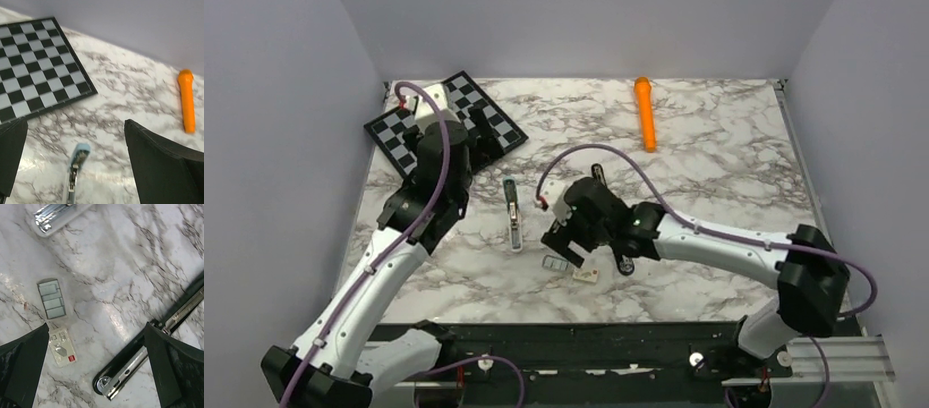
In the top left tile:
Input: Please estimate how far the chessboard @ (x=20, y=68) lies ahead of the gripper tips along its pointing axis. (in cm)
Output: Roughly 28.7 centimetres ahead of the tips.
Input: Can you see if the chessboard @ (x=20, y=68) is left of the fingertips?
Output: Yes.
